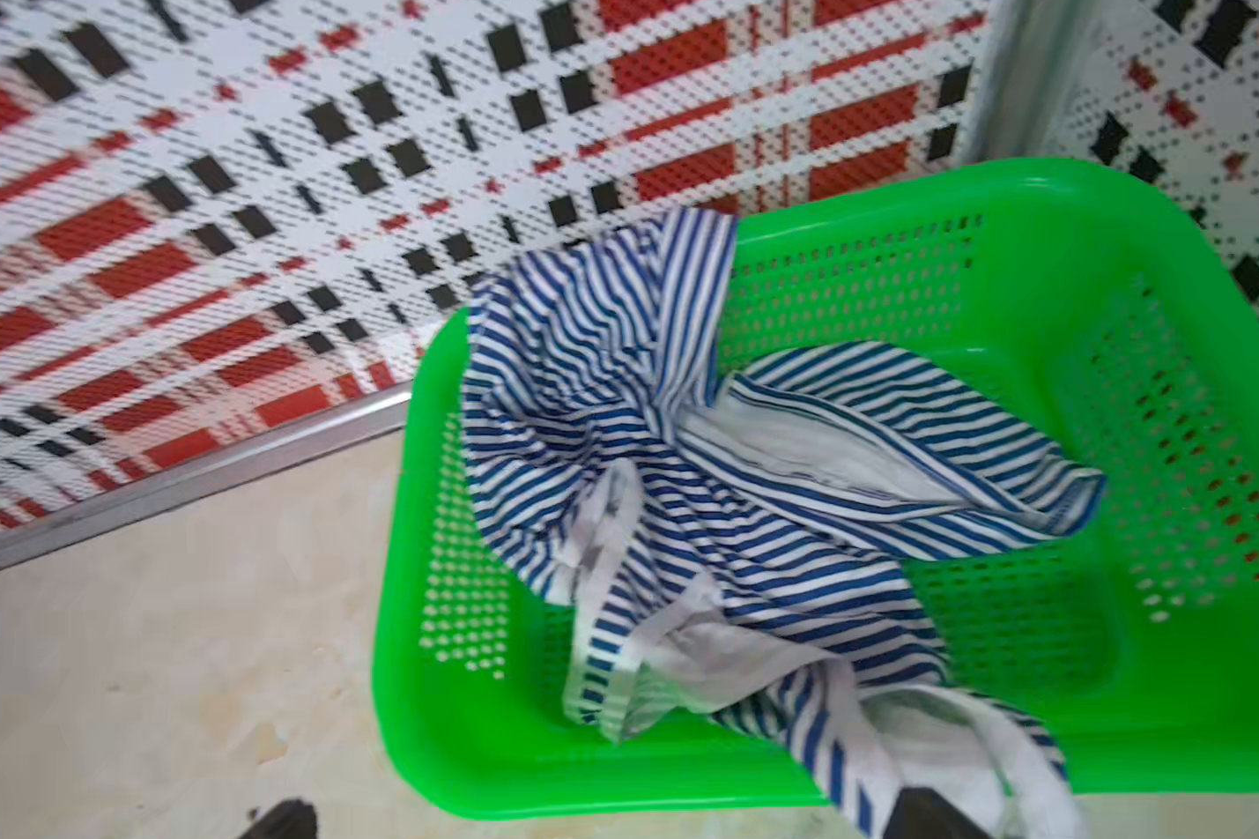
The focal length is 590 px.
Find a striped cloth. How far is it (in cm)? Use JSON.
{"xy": [714, 512], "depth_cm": 34.1}
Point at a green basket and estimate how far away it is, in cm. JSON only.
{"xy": [1213, 637], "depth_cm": 23.0}
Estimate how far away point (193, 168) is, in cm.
34.3
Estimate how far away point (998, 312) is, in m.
0.331
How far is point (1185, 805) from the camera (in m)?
0.250
